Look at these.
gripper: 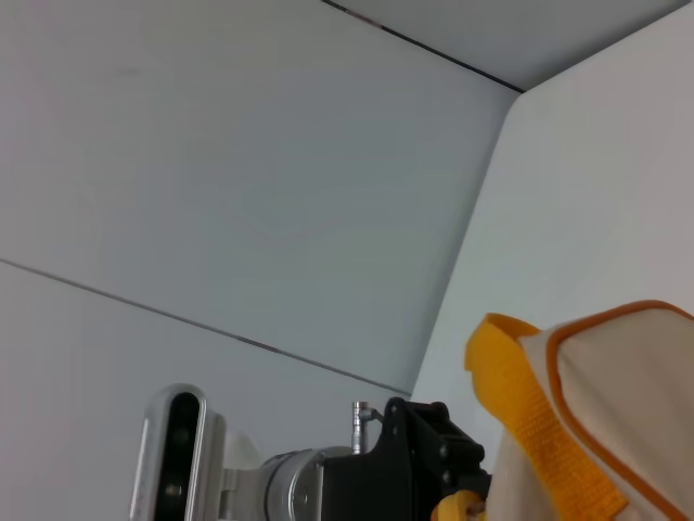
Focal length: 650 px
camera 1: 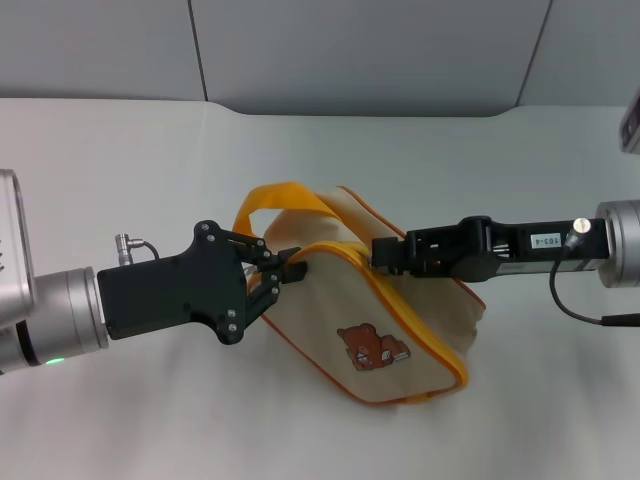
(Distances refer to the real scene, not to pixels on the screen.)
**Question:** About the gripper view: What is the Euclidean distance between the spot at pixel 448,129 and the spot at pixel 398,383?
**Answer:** 32.2 cm

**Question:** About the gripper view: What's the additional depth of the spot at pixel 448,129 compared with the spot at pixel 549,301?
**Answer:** 26.9 cm

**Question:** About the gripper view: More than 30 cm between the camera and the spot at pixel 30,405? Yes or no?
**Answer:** yes

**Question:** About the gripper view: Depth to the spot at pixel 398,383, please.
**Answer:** 79.7 cm

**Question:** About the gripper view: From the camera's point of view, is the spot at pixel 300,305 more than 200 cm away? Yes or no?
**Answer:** no

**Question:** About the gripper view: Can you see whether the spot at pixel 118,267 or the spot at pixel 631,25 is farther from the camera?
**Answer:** the spot at pixel 118,267

